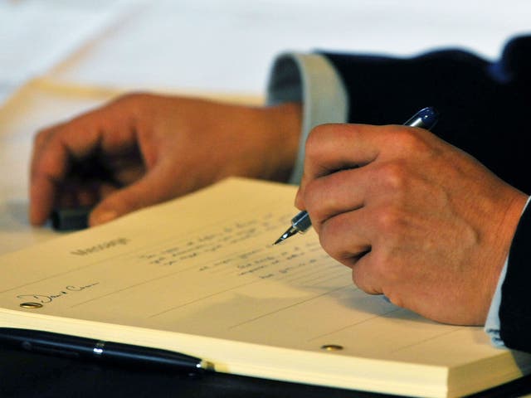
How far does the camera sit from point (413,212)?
734 mm.
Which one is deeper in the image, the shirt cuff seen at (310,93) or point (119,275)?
The shirt cuff seen at (310,93).
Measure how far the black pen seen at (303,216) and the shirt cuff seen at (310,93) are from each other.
272 mm.
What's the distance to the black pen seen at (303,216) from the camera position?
790 mm.
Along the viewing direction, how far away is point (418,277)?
734 mm.
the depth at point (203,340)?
711 mm.
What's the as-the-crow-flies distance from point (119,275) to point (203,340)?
105 mm.
